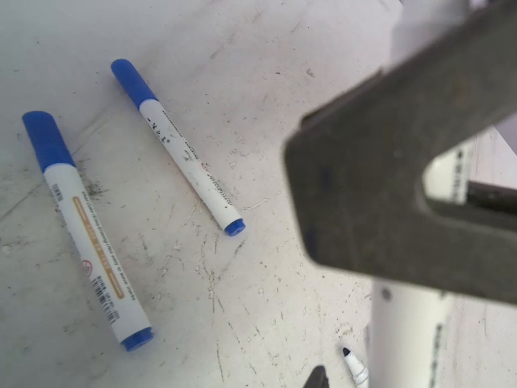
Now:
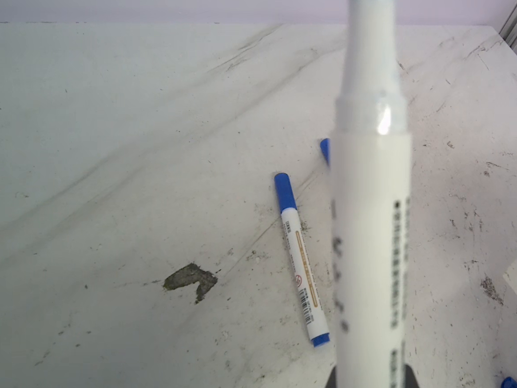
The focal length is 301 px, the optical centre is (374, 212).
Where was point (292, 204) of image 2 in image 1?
[65, 158]
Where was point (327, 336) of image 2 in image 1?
[148, 332]
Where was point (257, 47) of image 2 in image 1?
out of view
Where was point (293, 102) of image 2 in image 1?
[54, 4]
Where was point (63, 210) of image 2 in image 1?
out of view
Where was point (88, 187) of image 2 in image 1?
out of view
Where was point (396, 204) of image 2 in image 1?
moved
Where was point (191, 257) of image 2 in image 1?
out of view
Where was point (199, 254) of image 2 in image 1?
out of view
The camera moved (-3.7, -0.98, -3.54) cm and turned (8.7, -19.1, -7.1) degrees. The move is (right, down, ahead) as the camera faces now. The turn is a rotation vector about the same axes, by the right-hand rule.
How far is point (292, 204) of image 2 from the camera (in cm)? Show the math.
Match in image 1: (65, 158)
Lens distortion: small
Corrected for the turn = (65, 158) rotated by (-8.7, 19.1, 7.1) degrees = (230, 187)
Parallax in x = 230 - 292 = -62 px
Pixels from centre = 230 - 374 = -144 px
Depth = (focal length * move right - pixels from centre * move ahead) / parallax = (301 * (-3.7) - (-144) * (-3.54)) / (-62) = (-1113.7 - 509.76) / (-62) = -1623.46 / (-62) = 26.2 cm
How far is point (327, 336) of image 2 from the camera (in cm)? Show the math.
Match in image 1: (148, 332)
Lens distortion: small, but non-square pixels can throw off triangulation
Depth: about 21.8 cm
